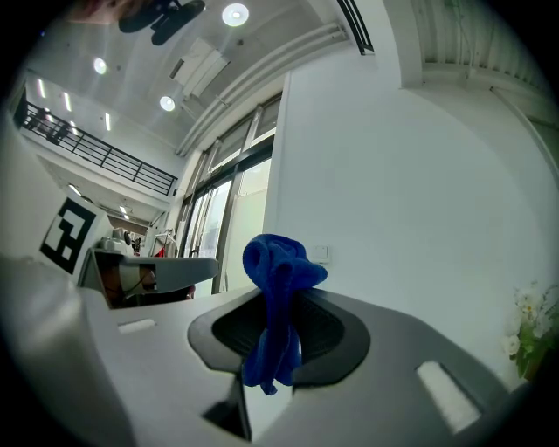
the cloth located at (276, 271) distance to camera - 0.09 m
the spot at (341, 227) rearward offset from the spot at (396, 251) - 0.16 m
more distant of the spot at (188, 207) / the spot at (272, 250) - the spot at (188, 207)
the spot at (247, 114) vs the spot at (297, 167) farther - the spot at (247, 114)
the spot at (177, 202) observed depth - 3.16 m
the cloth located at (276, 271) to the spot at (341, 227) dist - 0.57 m
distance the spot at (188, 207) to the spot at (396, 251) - 3.95 m
